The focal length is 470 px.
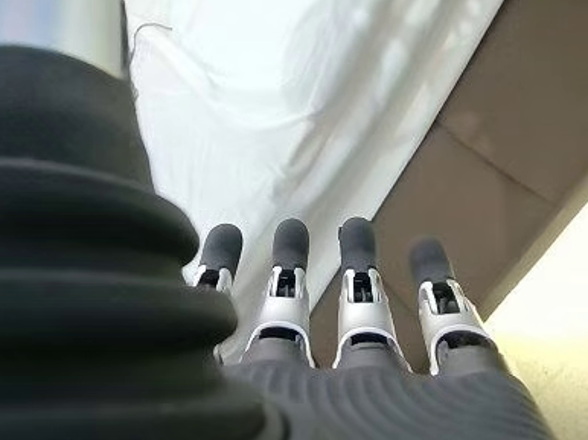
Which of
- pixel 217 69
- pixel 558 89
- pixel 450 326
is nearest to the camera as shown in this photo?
pixel 450 326

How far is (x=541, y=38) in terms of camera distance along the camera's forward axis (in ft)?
1.569

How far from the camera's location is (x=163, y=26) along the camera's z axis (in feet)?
2.746

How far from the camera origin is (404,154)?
59.2 centimetres

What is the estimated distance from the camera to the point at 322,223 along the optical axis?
0.628 m

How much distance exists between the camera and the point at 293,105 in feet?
1.758

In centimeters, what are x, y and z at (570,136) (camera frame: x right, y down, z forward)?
(27.0, -8.3, 46.7)

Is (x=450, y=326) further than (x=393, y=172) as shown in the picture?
No

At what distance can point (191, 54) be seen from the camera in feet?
2.407

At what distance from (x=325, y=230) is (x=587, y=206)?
0.294m

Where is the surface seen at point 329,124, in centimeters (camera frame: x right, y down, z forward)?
(4.1, -11.1, 53.9)

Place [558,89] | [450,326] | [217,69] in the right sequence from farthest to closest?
[217,69], [558,89], [450,326]

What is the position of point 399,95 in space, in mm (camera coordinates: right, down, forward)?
(123, -146, 540)

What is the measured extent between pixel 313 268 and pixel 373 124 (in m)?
0.227

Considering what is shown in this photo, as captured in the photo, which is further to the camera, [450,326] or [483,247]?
[483,247]

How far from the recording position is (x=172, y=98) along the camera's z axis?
0.773 meters

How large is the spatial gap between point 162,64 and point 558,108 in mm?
636

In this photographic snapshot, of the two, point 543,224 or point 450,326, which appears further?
point 543,224

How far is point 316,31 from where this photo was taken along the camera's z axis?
0.499 meters

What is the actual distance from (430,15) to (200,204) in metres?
0.387

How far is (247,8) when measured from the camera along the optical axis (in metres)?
0.610

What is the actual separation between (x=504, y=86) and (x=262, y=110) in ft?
0.904

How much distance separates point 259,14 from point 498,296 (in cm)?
43.9
